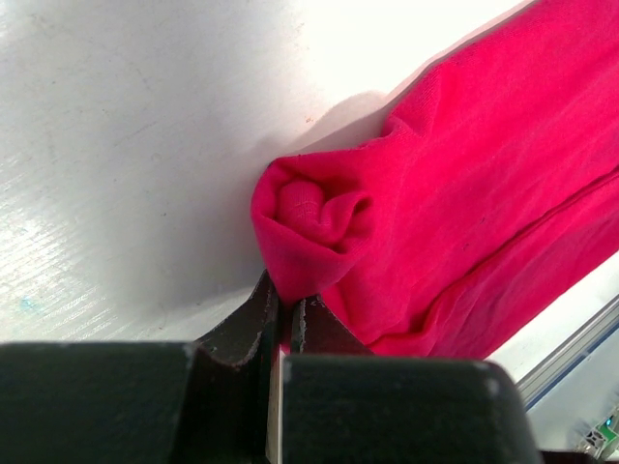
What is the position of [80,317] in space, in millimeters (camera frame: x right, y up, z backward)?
(-73, -27, -121)

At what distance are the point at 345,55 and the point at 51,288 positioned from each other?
0.380 feet

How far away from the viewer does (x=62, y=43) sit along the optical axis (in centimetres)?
8.6

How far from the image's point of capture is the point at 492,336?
0.920 feet

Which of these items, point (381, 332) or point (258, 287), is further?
point (381, 332)

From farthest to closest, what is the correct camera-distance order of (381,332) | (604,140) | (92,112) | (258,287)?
(604,140) → (381,332) → (258,287) → (92,112)

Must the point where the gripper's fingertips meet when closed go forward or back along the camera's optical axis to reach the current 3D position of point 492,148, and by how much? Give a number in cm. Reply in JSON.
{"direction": "forward", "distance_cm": 2.3}

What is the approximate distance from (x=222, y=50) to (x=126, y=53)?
0.025m

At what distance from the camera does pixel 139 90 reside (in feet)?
0.322

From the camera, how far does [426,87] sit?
137 millimetres

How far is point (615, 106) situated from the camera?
8.09 inches

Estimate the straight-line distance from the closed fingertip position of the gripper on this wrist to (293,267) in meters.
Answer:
0.022

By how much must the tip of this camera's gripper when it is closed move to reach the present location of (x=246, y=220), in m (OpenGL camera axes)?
(-0.016, 0.022, 0.016)

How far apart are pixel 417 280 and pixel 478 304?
0.250 ft

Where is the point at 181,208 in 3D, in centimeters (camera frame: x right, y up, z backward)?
(-4.0, 0.8, -12.0)

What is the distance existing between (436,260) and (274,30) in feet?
0.454

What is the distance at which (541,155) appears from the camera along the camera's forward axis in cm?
19.6

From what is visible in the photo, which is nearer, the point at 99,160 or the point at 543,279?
the point at 99,160

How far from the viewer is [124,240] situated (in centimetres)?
11.6

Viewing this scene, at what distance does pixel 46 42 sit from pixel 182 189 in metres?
0.048

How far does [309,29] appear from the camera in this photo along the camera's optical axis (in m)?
0.112

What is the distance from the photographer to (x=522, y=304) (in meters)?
0.280

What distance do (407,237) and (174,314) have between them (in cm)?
10.6

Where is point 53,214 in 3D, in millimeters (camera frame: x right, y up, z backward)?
(-69, 6, -102)

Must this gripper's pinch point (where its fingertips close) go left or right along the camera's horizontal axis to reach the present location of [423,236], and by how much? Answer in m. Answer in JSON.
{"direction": "right", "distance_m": 0.061}

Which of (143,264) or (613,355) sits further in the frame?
(613,355)

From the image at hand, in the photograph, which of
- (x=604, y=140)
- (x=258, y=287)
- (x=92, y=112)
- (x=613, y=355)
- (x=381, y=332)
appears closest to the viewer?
(x=92, y=112)
